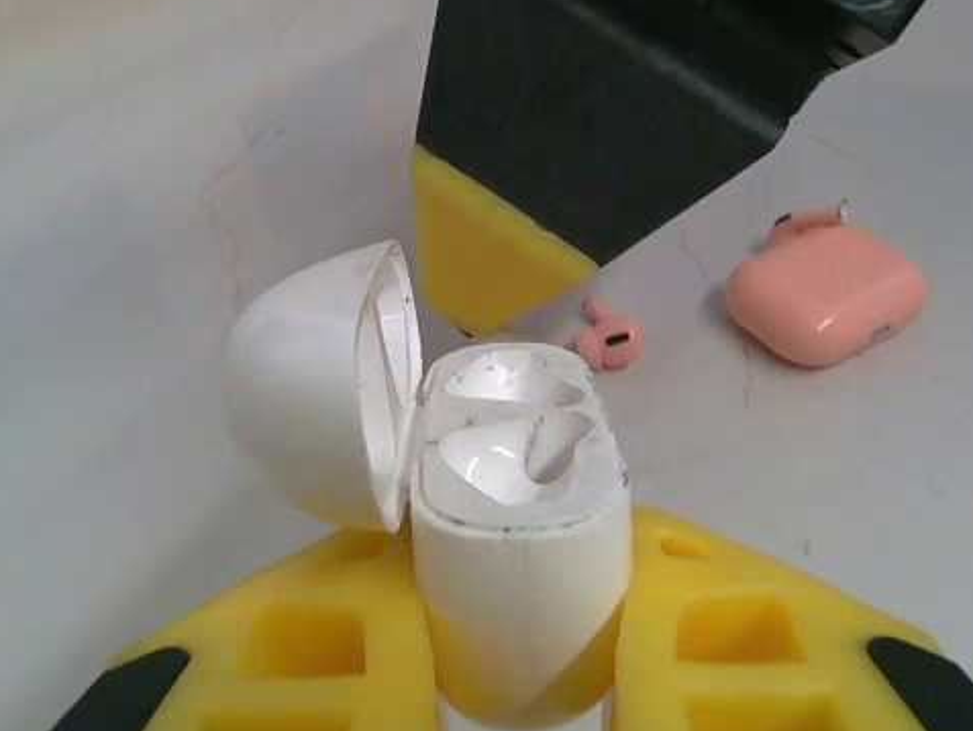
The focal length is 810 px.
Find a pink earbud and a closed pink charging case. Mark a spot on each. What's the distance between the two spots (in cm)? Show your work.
Pink earbud: at (610, 335), depth ≈ 24.5 cm
Closed pink charging case: at (827, 295), depth ≈ 24.4 cm
Difference in the image plane ≈ 6.7 cm
Depth difference = 24.5 - 24.4 = 0.1 cm
Total distance = √(difference in the image plane² + depth difference²) = √(6.7² + 0.1²) = 6.7 cm
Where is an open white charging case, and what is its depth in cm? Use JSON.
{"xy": [515, 570], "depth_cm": 6.4}
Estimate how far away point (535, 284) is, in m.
0.132
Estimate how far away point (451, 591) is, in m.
0.067
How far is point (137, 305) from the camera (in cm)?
28.9
